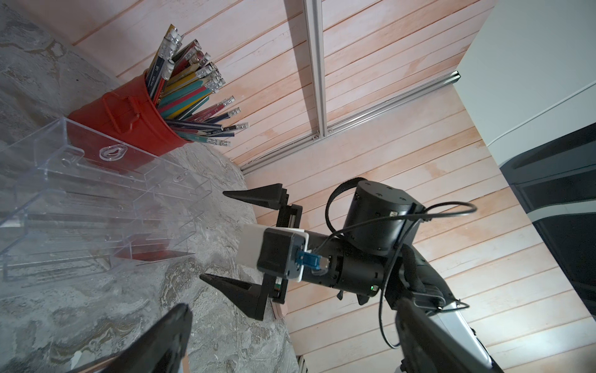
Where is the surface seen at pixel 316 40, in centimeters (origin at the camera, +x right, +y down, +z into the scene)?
(5.2, -30.3, 44.5)

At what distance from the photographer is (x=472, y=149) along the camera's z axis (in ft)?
2.67

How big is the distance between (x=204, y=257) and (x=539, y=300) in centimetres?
105.3

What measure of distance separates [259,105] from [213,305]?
505 millimetres

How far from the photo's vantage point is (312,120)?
0.81 m

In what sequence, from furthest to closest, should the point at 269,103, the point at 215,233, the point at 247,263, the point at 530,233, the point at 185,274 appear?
the point at 530,233, the point at 269,103, the point at 215,233, the point at 185,274, the point at 247,263

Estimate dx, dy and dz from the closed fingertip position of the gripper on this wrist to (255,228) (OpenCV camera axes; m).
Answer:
(-0.028, -0.024, 0.070)

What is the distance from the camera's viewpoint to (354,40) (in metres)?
0.55

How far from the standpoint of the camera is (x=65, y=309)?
0.647 feet

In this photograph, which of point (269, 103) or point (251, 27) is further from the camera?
point (269, 103)

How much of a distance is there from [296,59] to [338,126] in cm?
39.3

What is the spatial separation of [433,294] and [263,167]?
78.8 cm

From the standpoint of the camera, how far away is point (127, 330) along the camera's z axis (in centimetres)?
24.1

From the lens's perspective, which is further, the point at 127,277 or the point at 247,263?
the point at 127,277

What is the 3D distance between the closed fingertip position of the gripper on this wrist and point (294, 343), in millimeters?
863

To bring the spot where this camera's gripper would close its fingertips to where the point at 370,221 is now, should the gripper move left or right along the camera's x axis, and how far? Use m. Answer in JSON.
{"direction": "right", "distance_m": 0.081}

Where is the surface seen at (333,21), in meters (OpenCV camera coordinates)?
(0.096, -0.367, 0.480)

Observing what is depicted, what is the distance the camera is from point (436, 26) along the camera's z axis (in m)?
0.61

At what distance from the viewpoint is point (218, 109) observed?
12.39 inches

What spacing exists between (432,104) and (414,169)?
266mm

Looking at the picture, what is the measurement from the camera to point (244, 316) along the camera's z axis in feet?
1.61

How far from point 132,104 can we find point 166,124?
0.122 feet

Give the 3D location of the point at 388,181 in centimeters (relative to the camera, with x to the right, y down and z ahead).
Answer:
(39.3, -4.1, 84.8)

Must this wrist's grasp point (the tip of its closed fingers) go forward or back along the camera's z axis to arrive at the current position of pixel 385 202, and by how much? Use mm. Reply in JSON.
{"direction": "forward", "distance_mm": 112}

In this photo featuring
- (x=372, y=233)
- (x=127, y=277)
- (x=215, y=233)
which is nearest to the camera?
(x=372, y=233)

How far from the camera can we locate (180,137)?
27.6cm

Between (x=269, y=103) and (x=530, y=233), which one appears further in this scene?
(x=530, y=233)
